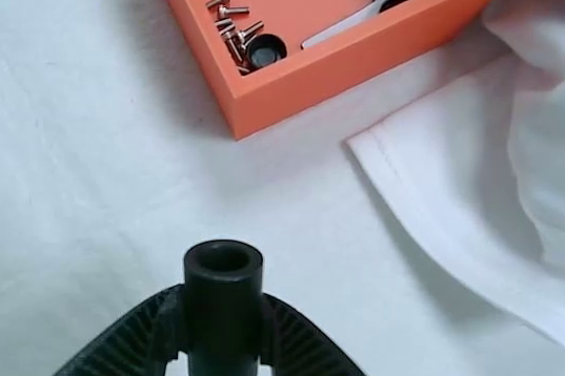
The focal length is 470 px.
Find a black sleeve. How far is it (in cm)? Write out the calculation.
Pixel: (224, 306)
Endpoints: (185, 317), (264, 317)
Span in the image = 264 - 185 = 79 px
True span ≈ 2.1 cm
Depth = focal length * true span / span in the image = 470 * 2.1 / 79 = 12.5 cm
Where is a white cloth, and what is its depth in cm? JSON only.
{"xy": [481, 205], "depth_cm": 18.8}
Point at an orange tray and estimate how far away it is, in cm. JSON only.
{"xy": [313, 79], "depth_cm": 16.1}
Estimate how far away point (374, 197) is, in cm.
19.2
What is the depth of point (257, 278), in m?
0.12
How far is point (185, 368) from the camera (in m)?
0.19
